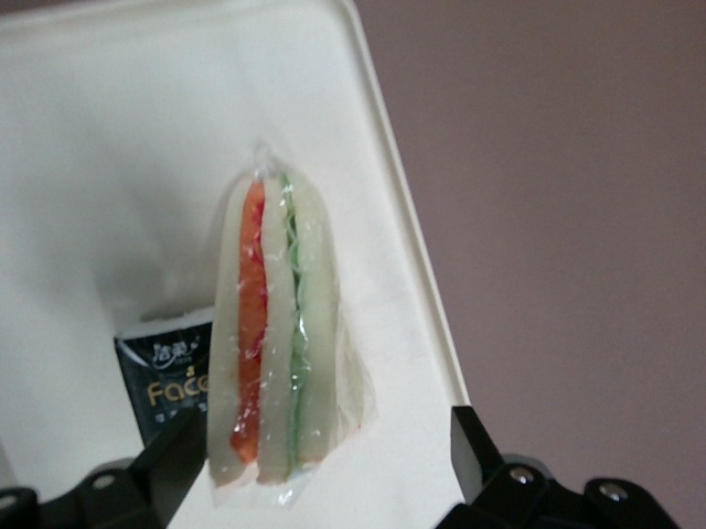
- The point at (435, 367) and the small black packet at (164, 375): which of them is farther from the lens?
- the point at (435, 367)
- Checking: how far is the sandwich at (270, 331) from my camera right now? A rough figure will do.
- 19 cm
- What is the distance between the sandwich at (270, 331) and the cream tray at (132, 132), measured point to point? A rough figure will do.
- 13 cm
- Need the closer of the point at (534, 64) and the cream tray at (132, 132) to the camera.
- the cream tray at (132, 132)
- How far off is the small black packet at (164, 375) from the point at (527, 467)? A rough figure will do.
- 17 cm
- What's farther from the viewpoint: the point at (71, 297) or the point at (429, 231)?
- the point at (429, 231)
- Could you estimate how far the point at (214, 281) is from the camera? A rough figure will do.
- 23 cm
